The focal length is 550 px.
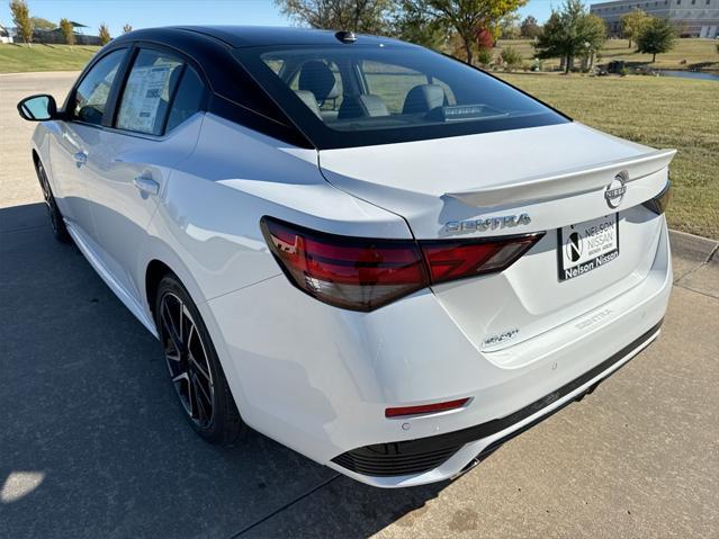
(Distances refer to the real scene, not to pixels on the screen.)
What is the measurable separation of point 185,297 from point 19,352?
1604 millimetres

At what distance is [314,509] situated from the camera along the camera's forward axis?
2.05 m

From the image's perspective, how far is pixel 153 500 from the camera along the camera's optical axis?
81.6 inches

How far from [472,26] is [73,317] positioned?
1577 inches

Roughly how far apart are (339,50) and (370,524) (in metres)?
2.05

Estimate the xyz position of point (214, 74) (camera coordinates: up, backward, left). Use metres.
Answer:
(0.75, -2.12, 0.56)

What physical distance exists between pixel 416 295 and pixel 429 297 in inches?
1.4

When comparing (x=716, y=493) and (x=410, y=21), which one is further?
(x=410, y=21)

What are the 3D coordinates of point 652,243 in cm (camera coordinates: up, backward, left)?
(10, -219, -116)

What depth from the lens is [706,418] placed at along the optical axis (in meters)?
2.56

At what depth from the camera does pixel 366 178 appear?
1.59 meters

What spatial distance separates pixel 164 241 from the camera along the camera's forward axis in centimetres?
212

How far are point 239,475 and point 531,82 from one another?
28.0 metres

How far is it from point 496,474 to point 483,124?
1399mm

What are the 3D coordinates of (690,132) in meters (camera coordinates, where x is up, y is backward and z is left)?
(2.36, -9.49, -5.70)

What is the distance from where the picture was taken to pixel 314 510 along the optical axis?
205cm

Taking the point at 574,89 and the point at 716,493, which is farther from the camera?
the point at 574,89

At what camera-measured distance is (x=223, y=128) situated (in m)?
1.99

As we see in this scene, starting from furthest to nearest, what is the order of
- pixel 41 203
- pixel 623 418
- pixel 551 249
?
pixel 41 203
pixel 623 418
pixel 551 249

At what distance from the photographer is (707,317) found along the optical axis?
346 centimetres

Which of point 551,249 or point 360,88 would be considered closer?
point 551,249

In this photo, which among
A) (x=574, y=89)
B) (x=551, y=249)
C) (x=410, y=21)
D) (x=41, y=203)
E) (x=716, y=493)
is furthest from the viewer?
(x=410, y=21)

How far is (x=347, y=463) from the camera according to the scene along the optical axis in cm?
165
